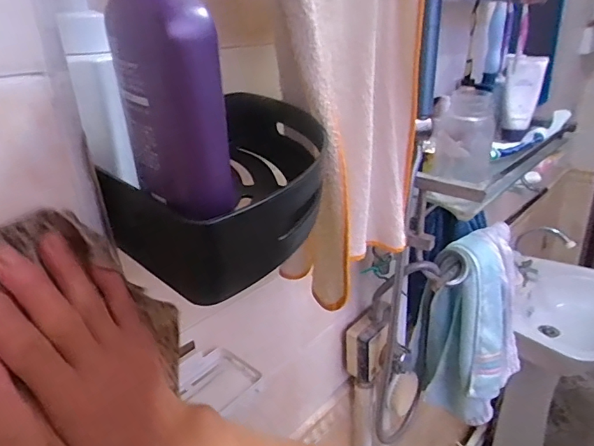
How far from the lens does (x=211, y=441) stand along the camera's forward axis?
0.320 m

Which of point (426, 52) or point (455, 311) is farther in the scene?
point (455, 311)

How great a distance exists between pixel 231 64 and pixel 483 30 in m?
0.463

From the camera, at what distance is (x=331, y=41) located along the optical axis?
43.1cm

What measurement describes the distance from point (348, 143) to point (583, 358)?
40.59 inches

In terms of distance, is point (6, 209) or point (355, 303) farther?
point (355, 303)

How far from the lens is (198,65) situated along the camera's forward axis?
216 mm

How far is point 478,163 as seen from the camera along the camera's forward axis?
0.663 meters

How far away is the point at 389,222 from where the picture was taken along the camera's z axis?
587 millimetres

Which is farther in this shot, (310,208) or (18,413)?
(310,208)

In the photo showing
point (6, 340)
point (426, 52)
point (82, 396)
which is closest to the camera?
point (6, 340)

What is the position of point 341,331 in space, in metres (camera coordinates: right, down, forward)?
(0.076, 0.187, 0.792)

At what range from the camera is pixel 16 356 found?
237mm

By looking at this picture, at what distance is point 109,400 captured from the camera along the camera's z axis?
27.1cm

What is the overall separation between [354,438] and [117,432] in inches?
25.95

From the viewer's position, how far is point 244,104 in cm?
48.7

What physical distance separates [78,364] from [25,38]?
17.7 cm

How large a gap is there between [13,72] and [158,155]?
8.7 cm

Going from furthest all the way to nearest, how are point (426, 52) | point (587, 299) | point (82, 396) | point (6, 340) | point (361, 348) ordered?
point (587, 299) → point (361, 348) → point (426, 52) → point (82, 396) → point (6, 340)

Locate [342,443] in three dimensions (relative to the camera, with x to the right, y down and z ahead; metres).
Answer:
(0.081, 0.393, 0.821)

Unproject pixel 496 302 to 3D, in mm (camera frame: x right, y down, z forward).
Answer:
(343, 138, 791)

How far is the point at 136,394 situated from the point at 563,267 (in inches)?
60.97

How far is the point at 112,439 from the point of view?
27.2cm
